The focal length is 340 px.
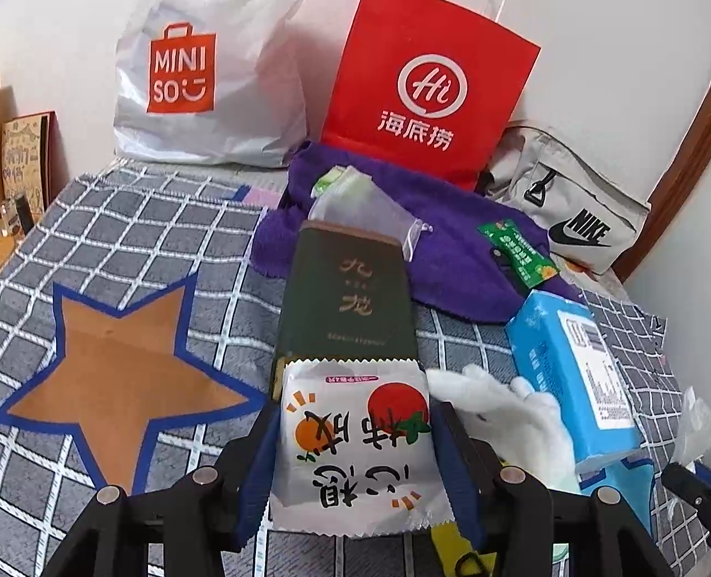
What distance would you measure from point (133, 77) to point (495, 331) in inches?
19.10

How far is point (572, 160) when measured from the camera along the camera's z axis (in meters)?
0.416

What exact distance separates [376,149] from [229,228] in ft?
0.751

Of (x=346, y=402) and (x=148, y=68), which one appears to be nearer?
(x=346, y=402)

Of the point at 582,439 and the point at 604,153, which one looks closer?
the point at 582,439

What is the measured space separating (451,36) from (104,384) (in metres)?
0.474

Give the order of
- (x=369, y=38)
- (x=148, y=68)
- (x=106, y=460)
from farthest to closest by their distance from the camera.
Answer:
(x=369, y=38), (x=148, y=68), (x=106, y=460)

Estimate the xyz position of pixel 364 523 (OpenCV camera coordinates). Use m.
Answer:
(0.003, 0.070, 0.085)

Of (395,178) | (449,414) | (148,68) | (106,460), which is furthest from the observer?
(395,178)

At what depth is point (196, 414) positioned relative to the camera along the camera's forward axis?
180 mm

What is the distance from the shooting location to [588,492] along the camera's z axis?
0.669 ft

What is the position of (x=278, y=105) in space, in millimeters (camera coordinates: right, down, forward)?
(-87, -210, 343)

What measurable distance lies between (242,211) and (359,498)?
30.2 cm

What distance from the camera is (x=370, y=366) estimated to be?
11.8 centimetres

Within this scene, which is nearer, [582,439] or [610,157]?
[582,439]

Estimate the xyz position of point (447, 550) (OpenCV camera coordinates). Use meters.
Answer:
(0.046, 0.128, 0.128)

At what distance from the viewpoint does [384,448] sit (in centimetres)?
9.9

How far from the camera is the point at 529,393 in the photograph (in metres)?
0.236

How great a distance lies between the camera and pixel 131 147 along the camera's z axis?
13.59 inches

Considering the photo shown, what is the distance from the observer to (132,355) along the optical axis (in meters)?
0.191

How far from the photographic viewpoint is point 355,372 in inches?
4.56

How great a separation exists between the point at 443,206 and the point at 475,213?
50mm

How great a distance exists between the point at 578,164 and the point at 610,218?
0.388 feet
